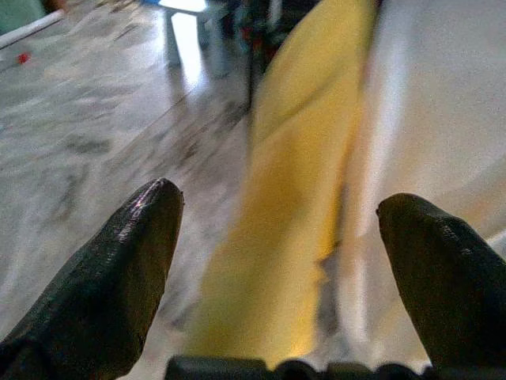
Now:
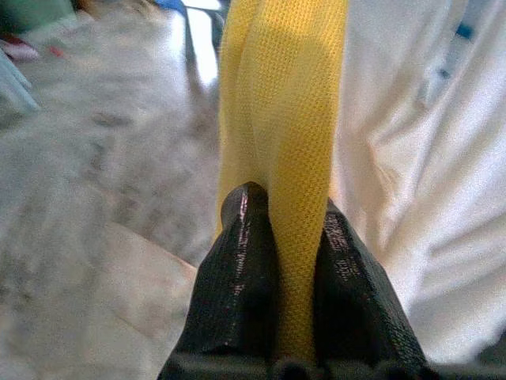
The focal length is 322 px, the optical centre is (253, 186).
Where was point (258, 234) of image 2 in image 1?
on the gripper
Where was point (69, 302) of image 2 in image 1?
hidden
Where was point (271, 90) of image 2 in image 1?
moved
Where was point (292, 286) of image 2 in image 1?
moved
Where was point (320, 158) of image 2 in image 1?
moved
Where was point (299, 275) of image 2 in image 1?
moved
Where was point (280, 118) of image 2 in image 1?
moved
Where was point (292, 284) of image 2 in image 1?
moved
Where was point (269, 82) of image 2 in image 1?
moved
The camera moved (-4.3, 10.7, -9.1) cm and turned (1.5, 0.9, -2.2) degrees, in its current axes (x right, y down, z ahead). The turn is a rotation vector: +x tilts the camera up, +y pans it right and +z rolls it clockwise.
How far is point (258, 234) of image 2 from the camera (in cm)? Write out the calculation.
Match in image 1: it moves with the camera, so can't triangulate
Depth by eye ≈ 6.2 cm
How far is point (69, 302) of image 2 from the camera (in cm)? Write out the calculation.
Match in image 1: hidden, so can't triangulate
Depth by eye ≈ 81.9 cm
